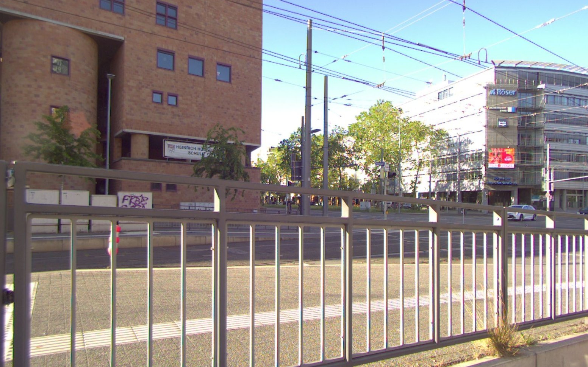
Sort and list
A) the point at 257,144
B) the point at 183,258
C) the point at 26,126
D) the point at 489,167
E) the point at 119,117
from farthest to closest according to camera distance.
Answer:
the point at 489,167
the point at 257,144
the point at 119,117
the point at 26,126
the point at 183,258

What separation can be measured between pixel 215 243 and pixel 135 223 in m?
3.71

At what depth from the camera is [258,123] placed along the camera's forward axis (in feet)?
113

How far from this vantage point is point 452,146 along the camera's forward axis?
75.1 meters

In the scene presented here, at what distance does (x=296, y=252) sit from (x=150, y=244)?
4.36 m

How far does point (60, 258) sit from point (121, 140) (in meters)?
28.0

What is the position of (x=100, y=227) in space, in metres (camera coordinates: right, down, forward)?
(-6.67, 1.44, 12.45)

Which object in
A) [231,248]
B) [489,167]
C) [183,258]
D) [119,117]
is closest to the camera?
[183,258]

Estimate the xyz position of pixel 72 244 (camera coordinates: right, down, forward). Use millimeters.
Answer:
(-5900, 1569, 9613)

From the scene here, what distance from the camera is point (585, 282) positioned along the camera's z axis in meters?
5.59

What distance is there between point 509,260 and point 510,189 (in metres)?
68.9

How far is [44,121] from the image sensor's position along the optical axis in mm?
19850

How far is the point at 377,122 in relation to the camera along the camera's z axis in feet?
221

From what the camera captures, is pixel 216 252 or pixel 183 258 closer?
pixel 183 258

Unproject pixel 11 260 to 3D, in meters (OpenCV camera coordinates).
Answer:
(-6.01, 1.56, 7.57)

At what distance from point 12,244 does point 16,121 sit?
65.0 feet

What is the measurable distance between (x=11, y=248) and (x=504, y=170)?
74385 mm

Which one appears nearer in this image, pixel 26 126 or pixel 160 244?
pixel 160 244

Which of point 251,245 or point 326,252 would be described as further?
point 251,245

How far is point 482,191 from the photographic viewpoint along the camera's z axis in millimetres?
68147

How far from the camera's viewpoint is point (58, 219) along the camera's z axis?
11.7 metres

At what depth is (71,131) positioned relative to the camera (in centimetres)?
2091

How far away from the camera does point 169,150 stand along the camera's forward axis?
29683 mm
